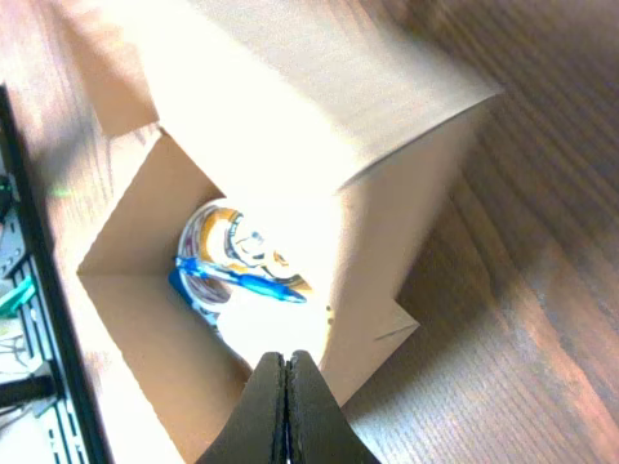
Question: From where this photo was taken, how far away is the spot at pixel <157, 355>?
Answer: The depth is 11.3 in.

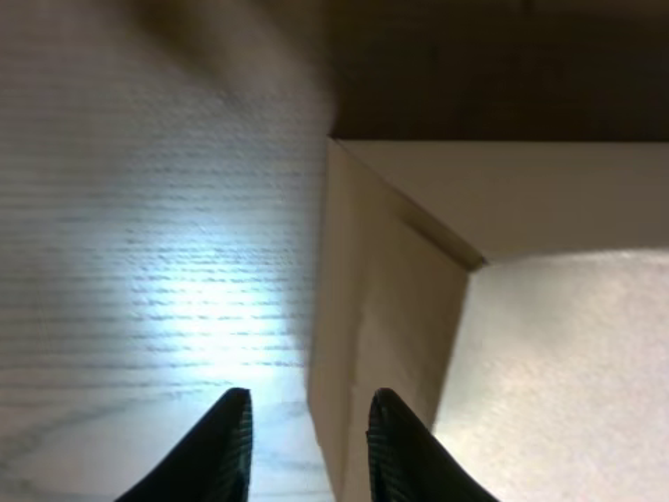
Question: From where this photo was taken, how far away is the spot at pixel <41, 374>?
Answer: The depth is 6.8 in.

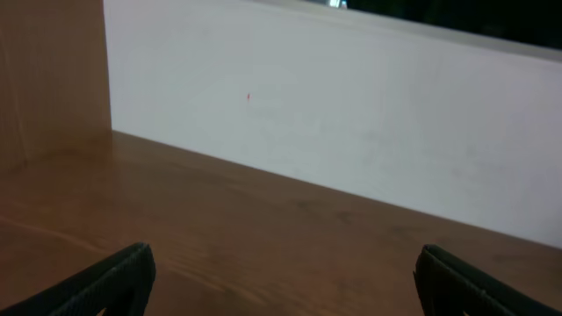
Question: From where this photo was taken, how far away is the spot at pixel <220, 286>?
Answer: The depth is 15.1 in.

